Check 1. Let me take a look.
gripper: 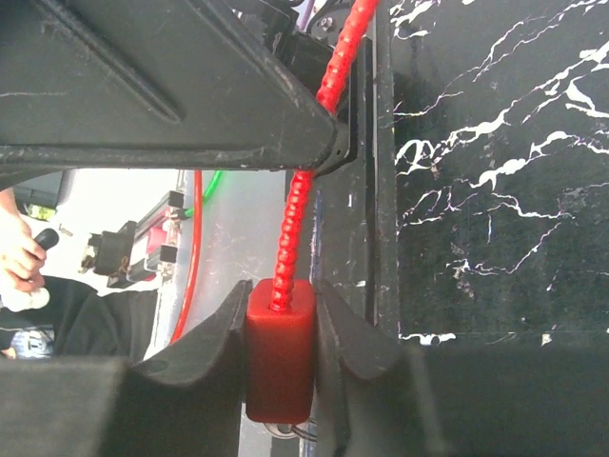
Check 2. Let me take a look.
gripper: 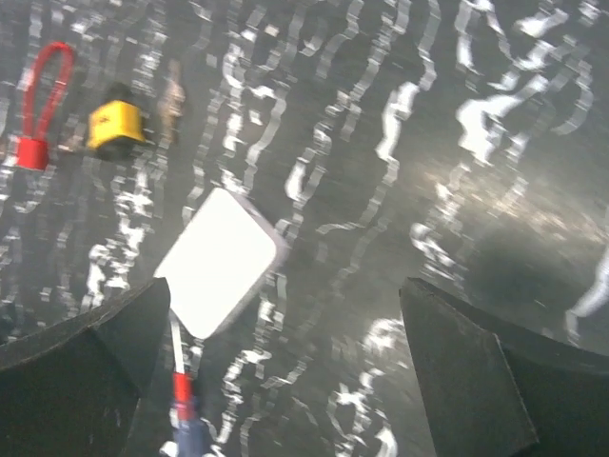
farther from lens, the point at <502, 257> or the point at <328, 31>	the point at <328, 31>
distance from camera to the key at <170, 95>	0.365 m
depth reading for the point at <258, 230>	0.298 m
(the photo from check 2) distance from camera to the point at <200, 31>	0.352 m
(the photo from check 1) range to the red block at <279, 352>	0.106 m
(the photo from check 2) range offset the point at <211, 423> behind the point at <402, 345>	0.066 m
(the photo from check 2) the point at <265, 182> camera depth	0.322 m
